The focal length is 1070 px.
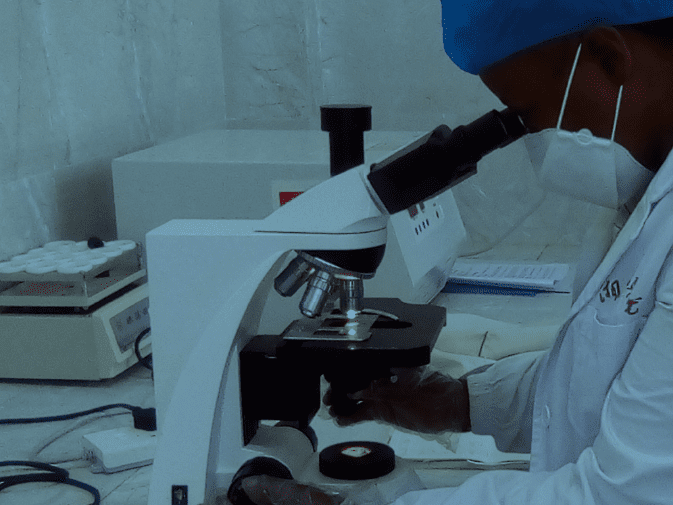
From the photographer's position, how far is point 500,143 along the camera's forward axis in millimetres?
911

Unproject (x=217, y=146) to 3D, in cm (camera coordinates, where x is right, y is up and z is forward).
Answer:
(-21, 19, 203)

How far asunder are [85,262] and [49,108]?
33 cm

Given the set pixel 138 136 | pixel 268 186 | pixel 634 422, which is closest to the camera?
pixel 634 422

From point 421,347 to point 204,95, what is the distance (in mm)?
1622

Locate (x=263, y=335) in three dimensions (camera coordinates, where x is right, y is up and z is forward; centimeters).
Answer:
(-7, -8, 107)

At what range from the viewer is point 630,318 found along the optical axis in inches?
33.0

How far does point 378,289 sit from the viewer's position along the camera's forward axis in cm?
190

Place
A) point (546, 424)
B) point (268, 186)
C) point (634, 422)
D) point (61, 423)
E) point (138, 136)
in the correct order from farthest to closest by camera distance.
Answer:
point (138, 136) > point (268, 186) > point (61, 423) > point (546, 424) > point (634, 422)

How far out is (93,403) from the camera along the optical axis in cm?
159

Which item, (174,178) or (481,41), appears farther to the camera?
(174,178)

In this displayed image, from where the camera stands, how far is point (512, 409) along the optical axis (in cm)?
117

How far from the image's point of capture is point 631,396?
762 mm

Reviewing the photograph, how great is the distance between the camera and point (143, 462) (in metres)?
1.35

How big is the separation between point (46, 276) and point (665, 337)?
1126 millimetres

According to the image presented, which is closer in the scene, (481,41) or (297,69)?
(481,41)

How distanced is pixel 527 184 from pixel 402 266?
2.20 feet

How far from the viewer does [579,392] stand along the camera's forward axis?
901 millimetres

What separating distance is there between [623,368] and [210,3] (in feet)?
6.13

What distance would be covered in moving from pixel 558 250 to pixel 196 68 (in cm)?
91

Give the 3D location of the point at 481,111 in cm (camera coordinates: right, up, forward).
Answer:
(33, 33, 246)

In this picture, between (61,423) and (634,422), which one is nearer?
(634,422)

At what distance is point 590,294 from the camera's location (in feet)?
2.90
